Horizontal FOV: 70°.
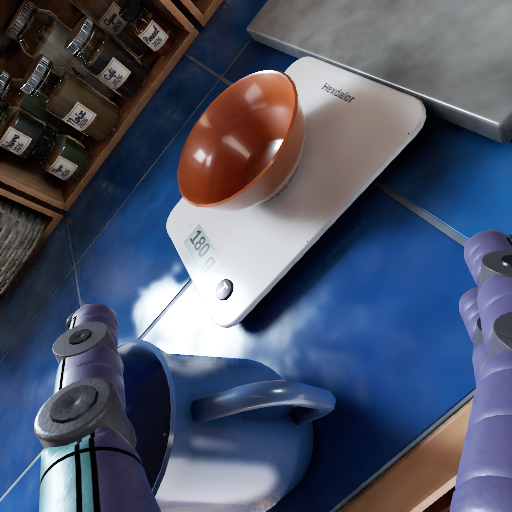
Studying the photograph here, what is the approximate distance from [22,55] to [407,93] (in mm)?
726

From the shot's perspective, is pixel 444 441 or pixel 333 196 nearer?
pixel 444 441

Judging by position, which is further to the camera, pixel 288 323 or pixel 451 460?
pixel 288 323

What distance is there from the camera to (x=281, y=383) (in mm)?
149

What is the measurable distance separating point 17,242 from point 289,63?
525 millimetres

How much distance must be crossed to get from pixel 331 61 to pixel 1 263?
0.613 meters

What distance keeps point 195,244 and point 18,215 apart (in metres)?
0.438

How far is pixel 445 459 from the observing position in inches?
7.06

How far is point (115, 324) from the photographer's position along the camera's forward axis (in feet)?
0.314

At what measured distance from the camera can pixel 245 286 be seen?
282 mm

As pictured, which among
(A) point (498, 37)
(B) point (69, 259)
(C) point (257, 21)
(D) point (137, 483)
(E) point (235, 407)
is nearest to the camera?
(D) point (137, 483)

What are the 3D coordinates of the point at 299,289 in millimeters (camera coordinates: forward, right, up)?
(271, 32, -25)

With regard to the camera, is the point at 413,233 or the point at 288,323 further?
the point at 288,323

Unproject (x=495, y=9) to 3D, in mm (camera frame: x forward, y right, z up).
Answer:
(232, 152, 157)

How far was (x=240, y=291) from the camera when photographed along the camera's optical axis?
0.283 m

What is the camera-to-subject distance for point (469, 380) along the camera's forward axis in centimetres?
18.6

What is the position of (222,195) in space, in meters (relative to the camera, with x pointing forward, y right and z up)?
(0.311, -0.029, 0.052)

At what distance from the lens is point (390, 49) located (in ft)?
0.905

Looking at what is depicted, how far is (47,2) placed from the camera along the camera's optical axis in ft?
2.114

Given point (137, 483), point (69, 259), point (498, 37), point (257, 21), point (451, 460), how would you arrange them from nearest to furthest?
point (137, 483) → point (451, 460) → point (498, 37) → point (257, 21) → point (69, 259)

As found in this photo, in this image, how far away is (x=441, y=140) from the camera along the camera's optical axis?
24.4cm

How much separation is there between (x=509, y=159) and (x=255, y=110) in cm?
19.3

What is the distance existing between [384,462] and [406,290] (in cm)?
9.6
